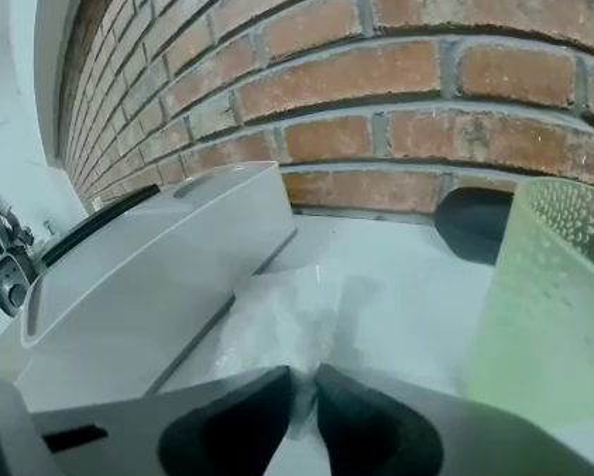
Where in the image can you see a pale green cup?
(573, 317)

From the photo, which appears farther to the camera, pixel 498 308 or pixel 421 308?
pixel 421 308

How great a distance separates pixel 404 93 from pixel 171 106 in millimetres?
362

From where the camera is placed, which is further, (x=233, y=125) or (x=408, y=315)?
(x=233, y=125)

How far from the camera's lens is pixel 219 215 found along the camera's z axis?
160mm

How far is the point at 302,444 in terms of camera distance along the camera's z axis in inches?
3.44

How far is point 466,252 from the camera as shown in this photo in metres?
0.149

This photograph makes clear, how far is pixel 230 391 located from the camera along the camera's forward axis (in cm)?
6.9

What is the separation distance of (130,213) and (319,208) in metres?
0.239

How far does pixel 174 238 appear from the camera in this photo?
0.130m

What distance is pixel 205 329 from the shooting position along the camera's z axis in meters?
0.150

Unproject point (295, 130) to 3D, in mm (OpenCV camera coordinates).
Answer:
(-2, -125, 239)

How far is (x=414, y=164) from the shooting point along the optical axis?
0.624 feet

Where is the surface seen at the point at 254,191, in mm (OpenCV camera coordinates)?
(-38, -42, 191)

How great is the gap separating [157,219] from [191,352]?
0.355ft

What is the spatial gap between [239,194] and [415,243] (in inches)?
6.63

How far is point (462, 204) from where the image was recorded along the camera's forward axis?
14.5 cm
